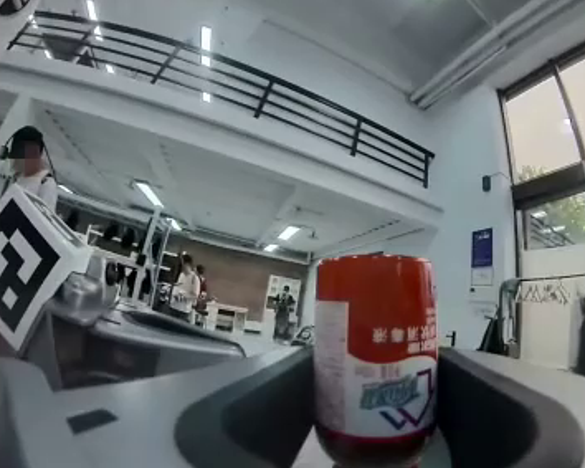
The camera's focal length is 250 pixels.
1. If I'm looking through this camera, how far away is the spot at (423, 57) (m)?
3.479 meters
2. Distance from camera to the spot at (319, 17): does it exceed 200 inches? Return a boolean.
false
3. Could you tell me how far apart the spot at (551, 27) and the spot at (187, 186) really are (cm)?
565.3 centimeters
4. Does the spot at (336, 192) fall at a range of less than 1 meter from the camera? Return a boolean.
false
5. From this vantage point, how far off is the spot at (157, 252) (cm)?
280.8 centimeters
